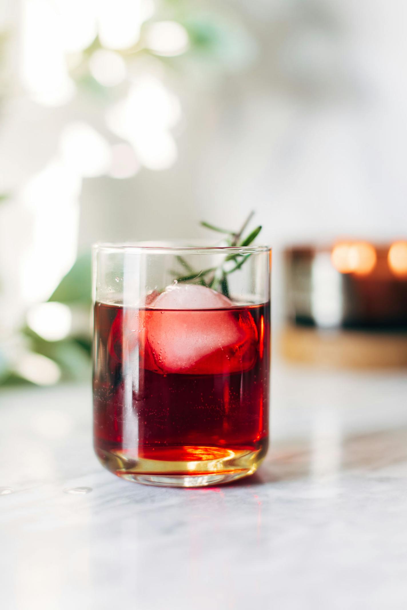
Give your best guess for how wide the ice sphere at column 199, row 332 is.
48 millimeters
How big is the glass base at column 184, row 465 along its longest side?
67 millimeters
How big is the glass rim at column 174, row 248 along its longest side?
76 millimeters
